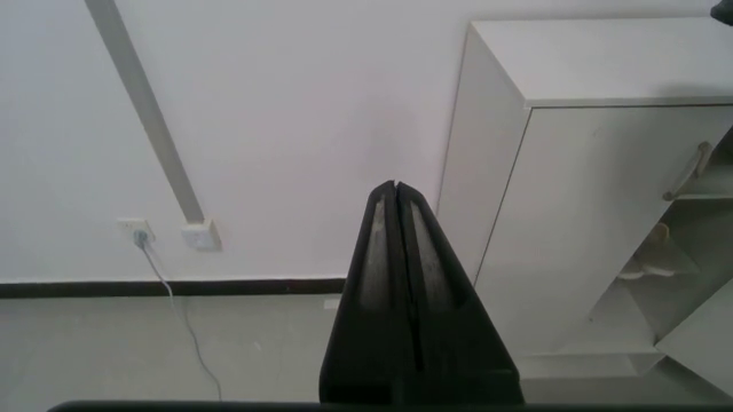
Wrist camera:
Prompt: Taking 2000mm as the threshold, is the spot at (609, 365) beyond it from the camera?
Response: Nope.

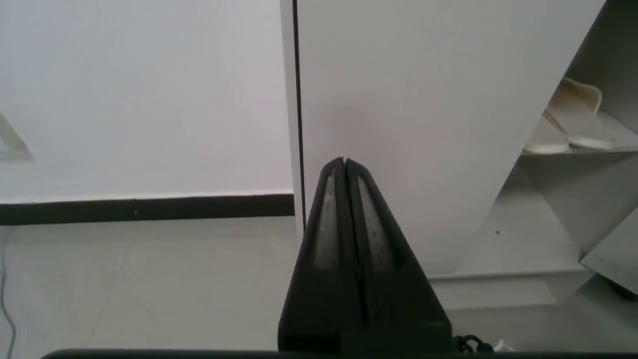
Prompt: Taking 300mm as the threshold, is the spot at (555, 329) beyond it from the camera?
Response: Yep.

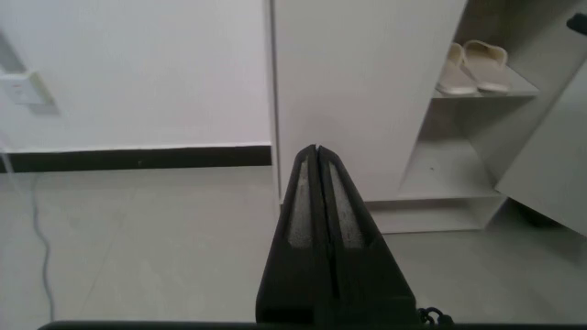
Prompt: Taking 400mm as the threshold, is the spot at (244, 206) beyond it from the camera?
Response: Yep.

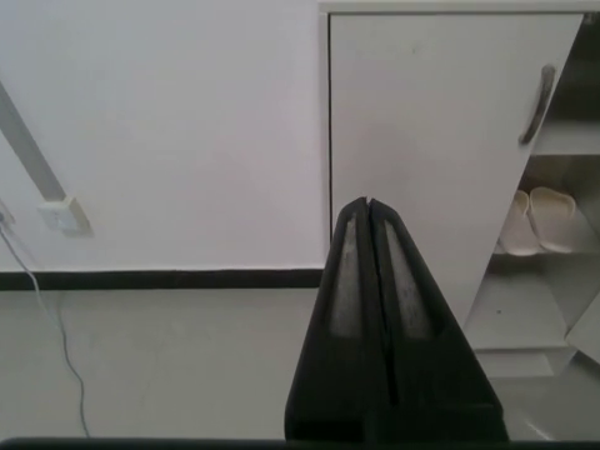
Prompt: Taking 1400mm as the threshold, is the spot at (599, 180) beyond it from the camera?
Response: Nope.

